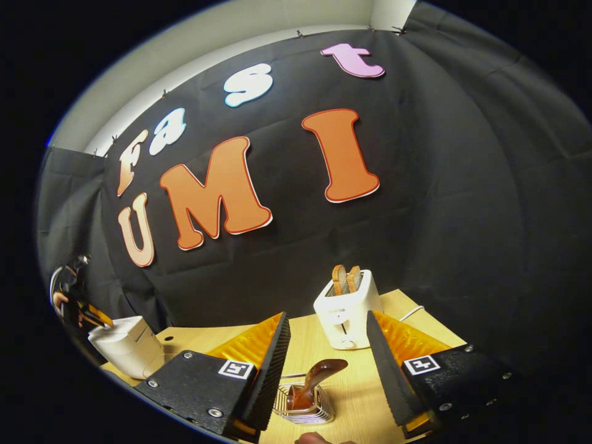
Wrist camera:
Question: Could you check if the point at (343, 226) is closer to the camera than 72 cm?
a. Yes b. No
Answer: a

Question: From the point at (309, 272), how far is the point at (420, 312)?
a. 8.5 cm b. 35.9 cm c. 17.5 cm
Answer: b

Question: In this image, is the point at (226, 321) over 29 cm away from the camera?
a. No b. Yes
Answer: b

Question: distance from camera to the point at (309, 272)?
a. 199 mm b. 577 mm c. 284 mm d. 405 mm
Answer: b

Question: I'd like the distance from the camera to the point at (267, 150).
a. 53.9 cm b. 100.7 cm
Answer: a

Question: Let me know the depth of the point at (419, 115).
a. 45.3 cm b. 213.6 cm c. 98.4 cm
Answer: a

